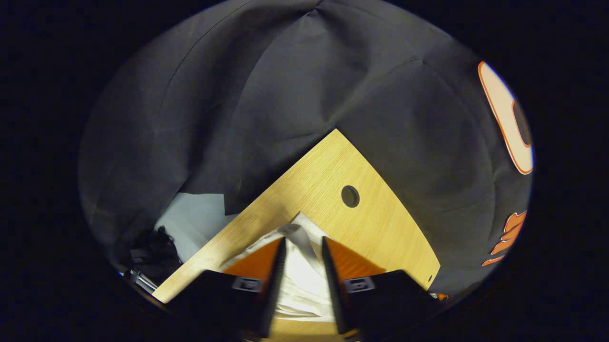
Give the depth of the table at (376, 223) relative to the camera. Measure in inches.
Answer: That's 12.9 inches.
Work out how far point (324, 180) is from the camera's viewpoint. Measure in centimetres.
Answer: Looks like 30.7 centimetres.
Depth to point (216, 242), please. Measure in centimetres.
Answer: Around 17.0 centimetres.
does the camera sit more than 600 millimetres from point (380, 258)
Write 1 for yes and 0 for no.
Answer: 0
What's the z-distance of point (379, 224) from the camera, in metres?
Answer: Roughly 0.330 metres from the viewpoint.
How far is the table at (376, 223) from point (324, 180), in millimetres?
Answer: My estimate is 189 millimetres.
